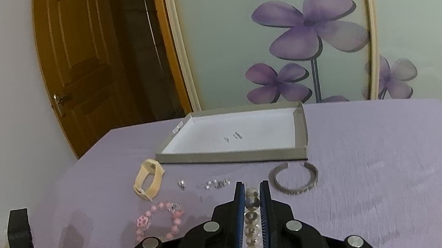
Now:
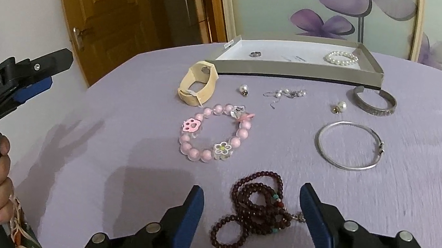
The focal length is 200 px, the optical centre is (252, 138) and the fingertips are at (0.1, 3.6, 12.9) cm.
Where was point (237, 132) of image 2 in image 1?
[171, 227]
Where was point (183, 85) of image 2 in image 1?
[137, 180]
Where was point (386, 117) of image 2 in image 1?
[303, 194]
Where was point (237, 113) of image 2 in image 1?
[172, 210]
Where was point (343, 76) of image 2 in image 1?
[268, 155]
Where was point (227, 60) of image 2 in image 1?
[170, 154]
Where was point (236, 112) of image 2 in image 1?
[172, 210]
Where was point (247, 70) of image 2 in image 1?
[188, 160]
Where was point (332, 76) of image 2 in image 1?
[258, 157]
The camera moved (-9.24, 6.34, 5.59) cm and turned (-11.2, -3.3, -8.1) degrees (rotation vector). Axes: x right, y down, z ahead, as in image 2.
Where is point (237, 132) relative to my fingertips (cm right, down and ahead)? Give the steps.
Match in image 1: (171, 227)
Lens distortion: too large to triangulate
Depth by eye ≈ 19.8 cm
Right of the camera = (x - centre x) · depth / focal length = (237 - 252) · 19.8 / 200 = -1.5 cm
Down from the camera = (y - centre y) · depth / focal length = (132 - 138) · 19.8 / 200 = -0.6 cm
From the fingertips = (right, down, depth) - fingertips = (-1.5, -0.6, 19.8) - (0.1, 3.6, 12.9) = (-1.6, -4.2, 6.9) cm
Between the fingers? no
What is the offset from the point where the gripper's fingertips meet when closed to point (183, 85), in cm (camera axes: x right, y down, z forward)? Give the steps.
Match in image 1: (137, 180)
Lens distortion: too large to triangulate
Depth by eye ≈ 27.3 cm
Right of the camera ≈ -10.1 cm
Down from the camera ≈ -7.7 cm
From the fingertips = (right, down, depth) - fingertips = (-10.1, -7.7, 27.3) - (0.1, 3.6, 12.9) = (-10.2, -11.3, 14.4) cm
Between the fingers? no
